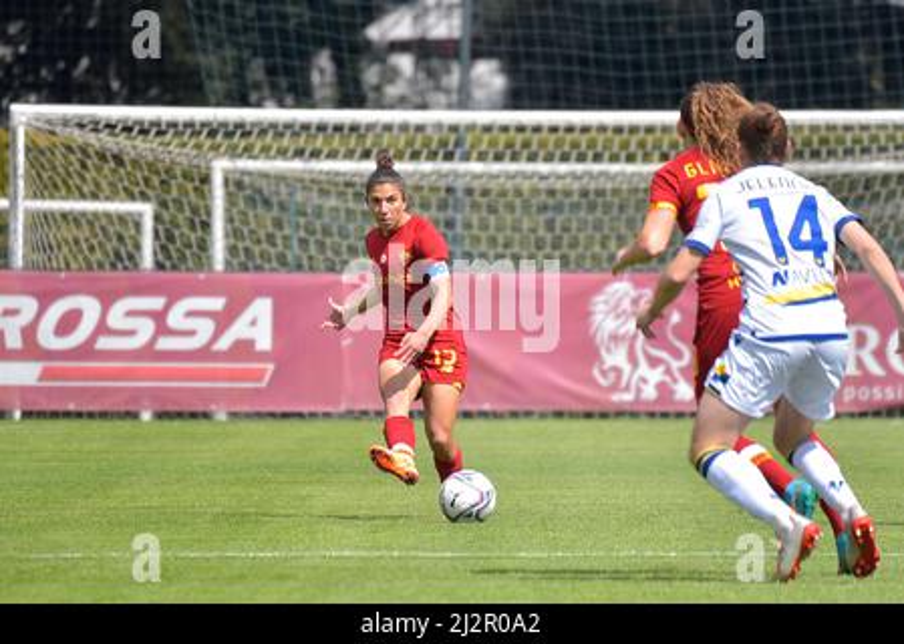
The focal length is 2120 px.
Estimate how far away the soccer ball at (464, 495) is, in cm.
1092.2
